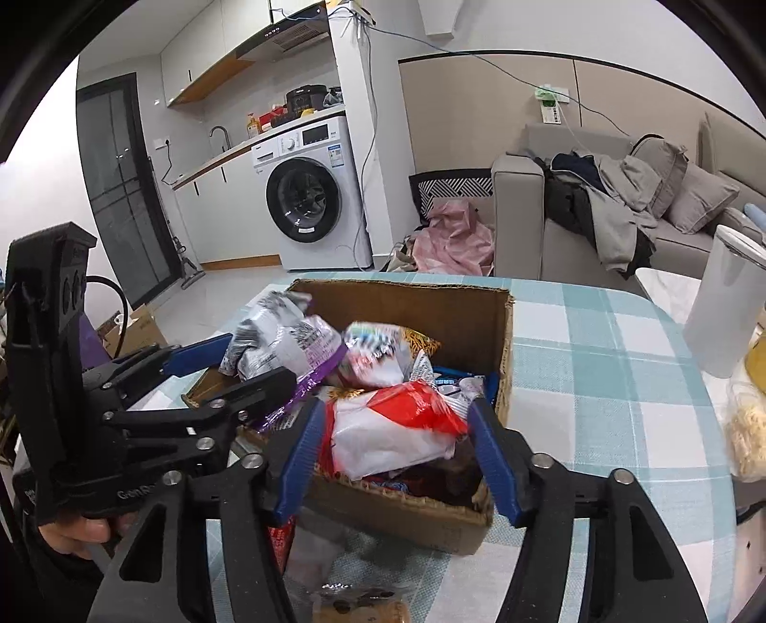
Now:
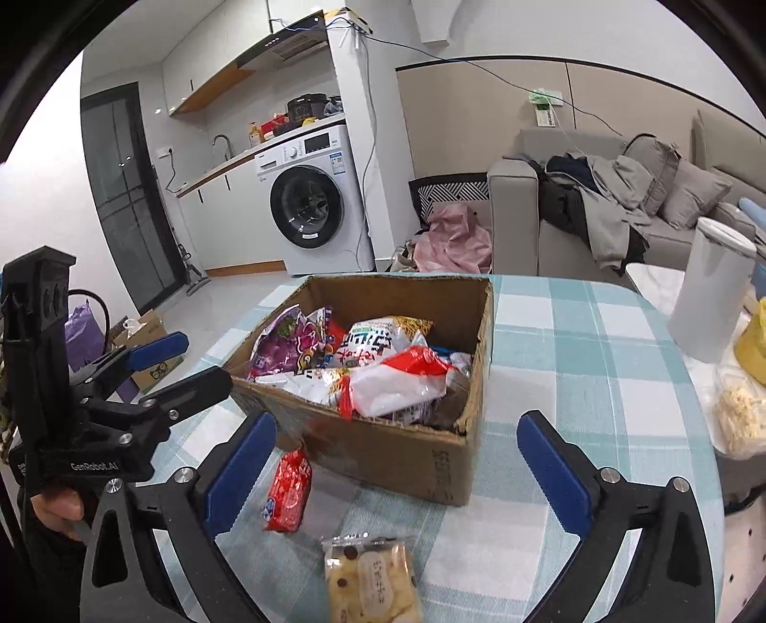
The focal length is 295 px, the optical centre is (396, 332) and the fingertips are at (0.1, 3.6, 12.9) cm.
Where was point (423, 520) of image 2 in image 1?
[424, 569]
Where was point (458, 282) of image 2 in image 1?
[471, 294]
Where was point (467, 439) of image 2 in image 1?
[487, 516]
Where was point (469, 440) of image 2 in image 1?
[490, 516]
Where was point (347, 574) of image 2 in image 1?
out of view
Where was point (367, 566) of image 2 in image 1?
[361, 620]
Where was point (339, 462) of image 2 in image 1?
[327, 504]
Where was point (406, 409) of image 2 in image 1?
[404, 466]
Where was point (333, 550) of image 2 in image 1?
[322, 601]
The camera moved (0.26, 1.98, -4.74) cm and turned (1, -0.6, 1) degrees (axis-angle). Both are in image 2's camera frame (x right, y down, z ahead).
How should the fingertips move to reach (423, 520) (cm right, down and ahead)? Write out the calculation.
Match in image 1: (424, 569)
Lens distortion: too large to triangulate
Estimated depth: about 20.5 cm
Right of the camera: about 2.2 cm
Down from the camera: about 15.3 cm
Offset = (right, down, depth) - fingertips = (2.2, 15.3, 20.5) - (0.1, 3.6, 12.9) = (2.1, 11.7, 7.6) cm
Would the fingertips close on that exact spot? no
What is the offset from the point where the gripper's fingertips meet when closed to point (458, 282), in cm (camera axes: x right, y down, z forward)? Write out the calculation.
Match in image 1: (471, 294)
Lens distortion: small
With the camera's turn undone = (471, 294) rotated by (-1, 0.6, -1) degrees = (474, 298)
Shift in x = 474 - 458 = 16 px
Pixels from centre = 474 - 396 = 78 px
Depth = (focal length * move right - pixels from centre * move ahead) / shift = (295 * 0.26 - 78 * (-4.74)) / 16 = (76.7 - (-369.72)) / 16 = 446.42 / 16 = 27.9 cm
Right of the camera: about 6.0 cm
Down from the camera: about -4.8 cm
Offset = (right, down, depth) - fingertips = (6.0, -4.8, 27.9) - (0.1, 3.6, 12.9) = (5.9, -8.4, 15.0) cm
Would the fingertips close on that exact spot? no
